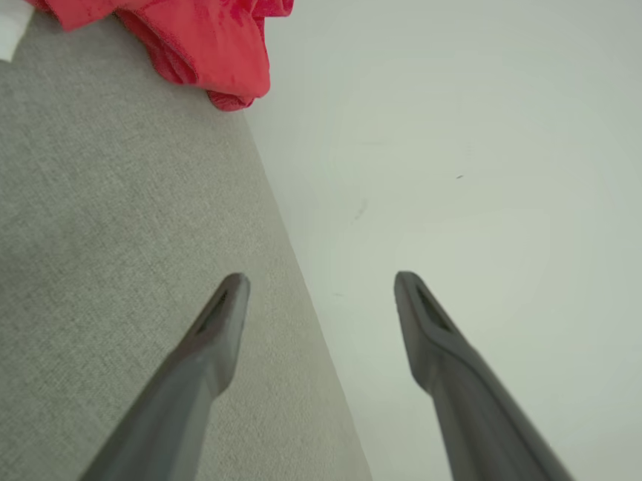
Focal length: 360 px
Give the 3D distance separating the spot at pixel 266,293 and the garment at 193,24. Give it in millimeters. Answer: 197 millimeters
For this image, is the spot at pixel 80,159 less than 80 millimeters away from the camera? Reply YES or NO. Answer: NO
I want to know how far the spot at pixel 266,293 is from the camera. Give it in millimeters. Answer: 305 millimeters
